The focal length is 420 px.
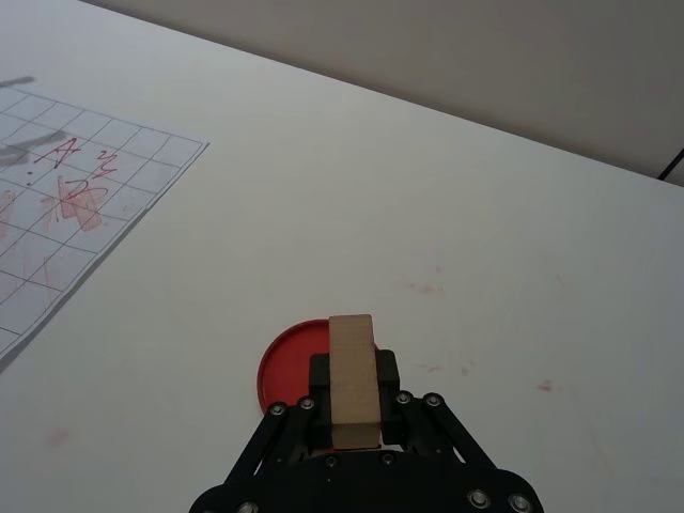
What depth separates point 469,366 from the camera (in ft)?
0.742

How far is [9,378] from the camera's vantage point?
0.201 metres

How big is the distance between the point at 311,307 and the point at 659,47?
292 millimetres

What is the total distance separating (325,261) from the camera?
0.257m

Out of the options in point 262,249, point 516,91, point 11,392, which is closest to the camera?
point 11,392

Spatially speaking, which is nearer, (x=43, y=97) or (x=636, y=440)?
(x=636, y=440)

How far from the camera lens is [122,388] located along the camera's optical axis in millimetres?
201

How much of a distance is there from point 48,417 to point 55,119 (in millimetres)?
231

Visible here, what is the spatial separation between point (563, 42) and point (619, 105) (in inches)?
2.66

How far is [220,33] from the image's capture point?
0.385 metres

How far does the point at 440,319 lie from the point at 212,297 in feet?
0.428

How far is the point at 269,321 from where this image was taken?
22.9cm

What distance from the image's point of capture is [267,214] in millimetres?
274

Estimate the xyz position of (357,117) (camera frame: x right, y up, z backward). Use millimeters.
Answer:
(11, 112, -336)

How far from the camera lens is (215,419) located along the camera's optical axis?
0.196m

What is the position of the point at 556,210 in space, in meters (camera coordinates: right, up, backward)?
(0.153, 0.034, -0.302)

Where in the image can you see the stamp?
(353, 378)

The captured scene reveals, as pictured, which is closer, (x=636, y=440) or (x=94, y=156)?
(x=636, y=440)
